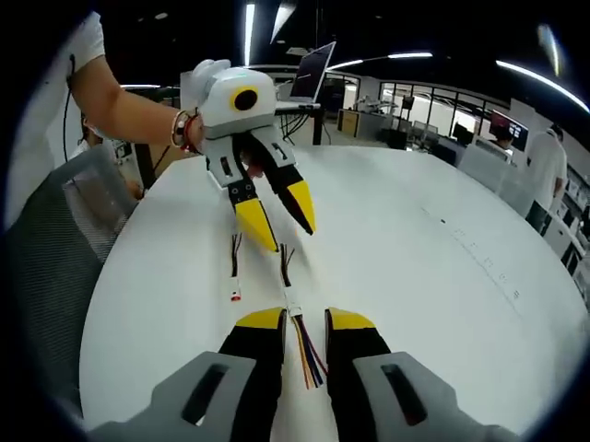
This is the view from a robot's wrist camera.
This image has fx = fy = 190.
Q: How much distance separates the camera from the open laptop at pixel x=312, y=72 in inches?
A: Approx. 21.9 inches
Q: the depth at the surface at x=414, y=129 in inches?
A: Approx. 168.0 inches
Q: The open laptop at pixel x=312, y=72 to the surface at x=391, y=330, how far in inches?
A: Approx. 30.6 inches
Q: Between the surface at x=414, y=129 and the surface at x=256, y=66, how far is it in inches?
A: Approx. 202.0 inches
